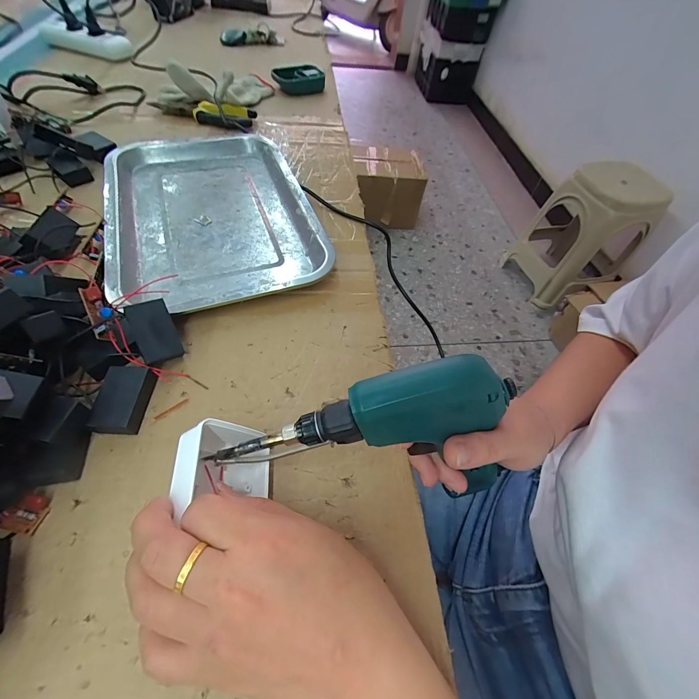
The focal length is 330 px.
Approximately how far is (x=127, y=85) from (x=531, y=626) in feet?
2.955

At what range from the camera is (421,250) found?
1704 mm

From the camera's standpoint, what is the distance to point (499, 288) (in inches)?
62.49

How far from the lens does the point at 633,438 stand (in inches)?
7.62

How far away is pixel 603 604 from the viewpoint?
18.3 centimetres

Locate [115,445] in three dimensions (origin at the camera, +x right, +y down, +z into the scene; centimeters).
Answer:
(-16.7, 6.9, 23.5)

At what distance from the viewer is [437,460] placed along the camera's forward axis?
244 millimetres

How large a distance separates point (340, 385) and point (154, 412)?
14.4 centimetres

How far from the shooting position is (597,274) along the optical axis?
1.554 m

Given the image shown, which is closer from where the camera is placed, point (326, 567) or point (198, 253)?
point (326, 567)

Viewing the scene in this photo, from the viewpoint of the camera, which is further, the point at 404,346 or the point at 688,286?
the point at 404,346

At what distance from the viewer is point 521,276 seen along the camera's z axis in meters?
1.659

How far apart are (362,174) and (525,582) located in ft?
5.372

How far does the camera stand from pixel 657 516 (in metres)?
0.174

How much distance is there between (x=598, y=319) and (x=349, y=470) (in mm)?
303

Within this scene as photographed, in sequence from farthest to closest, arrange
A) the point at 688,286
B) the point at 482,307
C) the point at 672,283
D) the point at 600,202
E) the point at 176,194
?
the point at 482,307 > the point at 600,202 > the point at 176,194 > the point at 672,283 > the point at 688,286

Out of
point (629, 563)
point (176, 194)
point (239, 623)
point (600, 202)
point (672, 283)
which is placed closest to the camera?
point (239, 623)

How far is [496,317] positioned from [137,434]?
1481 mm

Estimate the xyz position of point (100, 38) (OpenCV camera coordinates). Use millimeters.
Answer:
(-473, -591, 622)

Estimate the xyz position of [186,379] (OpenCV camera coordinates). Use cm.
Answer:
(-13.2, 2.4, 26.7)

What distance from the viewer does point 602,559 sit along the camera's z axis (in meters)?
0.192

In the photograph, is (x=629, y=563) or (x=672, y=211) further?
(x=672, y=211)

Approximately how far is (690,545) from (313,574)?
0.183m
